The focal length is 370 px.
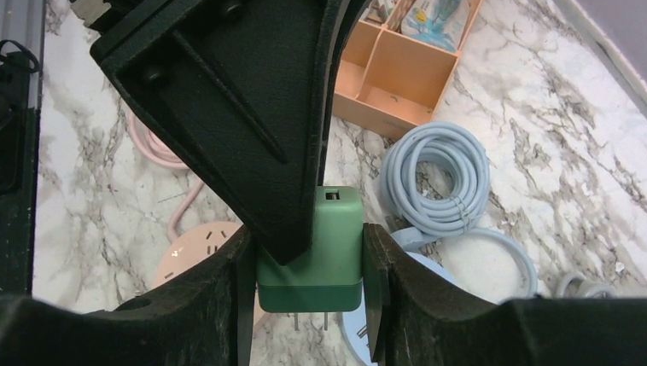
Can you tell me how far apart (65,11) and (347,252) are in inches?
23.08

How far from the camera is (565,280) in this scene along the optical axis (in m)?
0.339

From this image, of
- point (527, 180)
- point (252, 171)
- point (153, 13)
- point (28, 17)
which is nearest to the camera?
point (153, 13)

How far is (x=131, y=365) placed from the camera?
52mm

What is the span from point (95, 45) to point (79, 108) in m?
0.414

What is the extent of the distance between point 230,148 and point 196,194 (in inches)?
11.70

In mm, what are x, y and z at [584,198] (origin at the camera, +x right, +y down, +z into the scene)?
(284, 17, 394)

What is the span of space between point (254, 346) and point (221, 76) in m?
0.286

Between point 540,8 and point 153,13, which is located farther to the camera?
point 540,8

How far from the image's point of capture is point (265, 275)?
0.454 ft

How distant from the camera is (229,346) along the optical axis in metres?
0.092

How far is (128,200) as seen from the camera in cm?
39.0

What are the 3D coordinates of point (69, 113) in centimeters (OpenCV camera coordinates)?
(-30.0, -8.3, 43.9)

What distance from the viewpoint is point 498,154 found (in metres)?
0.417

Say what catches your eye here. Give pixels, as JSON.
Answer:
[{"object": "coiled blue cable", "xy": [435, 178]}]

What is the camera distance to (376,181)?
401 millimetres

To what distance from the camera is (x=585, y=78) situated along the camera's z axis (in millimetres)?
469

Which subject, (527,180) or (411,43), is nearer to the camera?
(411,43)
